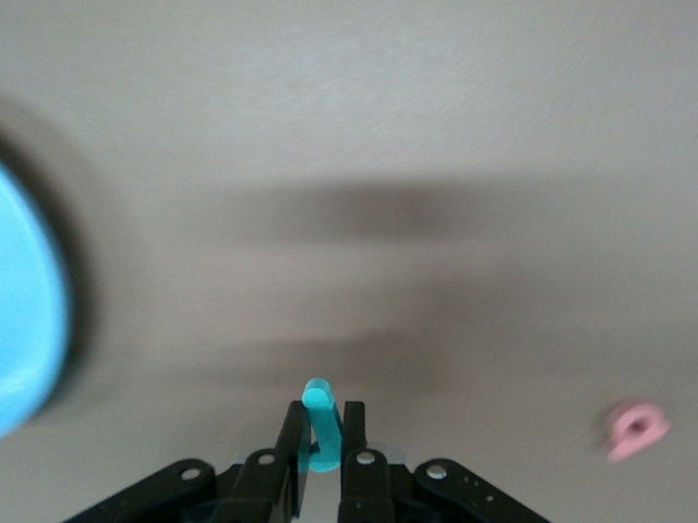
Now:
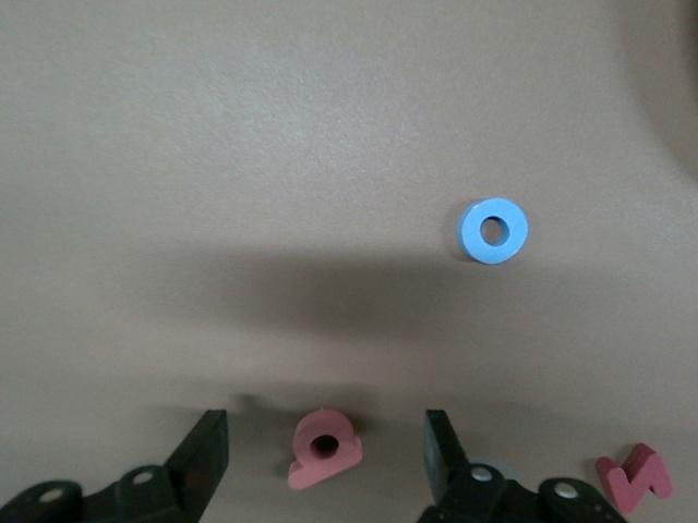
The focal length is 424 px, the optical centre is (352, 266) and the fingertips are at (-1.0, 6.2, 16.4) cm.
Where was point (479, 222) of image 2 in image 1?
out of view
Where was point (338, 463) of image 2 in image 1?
[650, 437]
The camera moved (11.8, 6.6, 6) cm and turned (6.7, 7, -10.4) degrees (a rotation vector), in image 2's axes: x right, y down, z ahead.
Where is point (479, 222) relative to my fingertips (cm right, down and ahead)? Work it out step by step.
In image 1: out of view, so can't triangulate
Depth by eye ~ 15.8 cm
Right of the camera = (x - centre x) * depth / focal length = (479 - 352) * 15.8 / 424 = 4.7 cm
Down from the camera = (y - centre y) * depth / focal length = (222 - 266) * 15.8 / 424 = -1.6 cm
Offset = (right, down, depth) - fingertips = (4.7, -1.6, 15.8) - (-1.0, 6.2, 16.4) = (5.7, -7.8, -0.6) cm
Is that point where the fingertips would close? no
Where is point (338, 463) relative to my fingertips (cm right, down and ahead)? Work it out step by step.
In image 1: (650, 437)
Lens distortion: small
With the camera's turn undone = (650, 437) rotated by (-6.7, -7, 10.4) degrees = (555, 530)
Shift in x = 555 - 338 = 217 px
Pixels from centre = 555 - 352 = 203 px
Depth = (focal length * move right - pixels from centre * move ahead) / shift = (424 * 11.8 - 203 * 6) / 217 = (5003.2 - 1218) / 217 = 3785.2 / 217 = 17.4 cm
Right of the camera = (x - centre x) * depth / focal length = (338 - 352) * 17.4 / 424 = -0.6 cm
Down from the camera = (y - centre y) * depth / focal length = (463 - 266) * 17.4 / 424 = 8.1 cm
Offset = (right, down, depth) - fingertips = (-0.6, 8.1, 17.4) - (-1.0, 6.2, 16.4) = (0.4, 1.9, 1.0) cm
Is that point where the fingertips would close? no
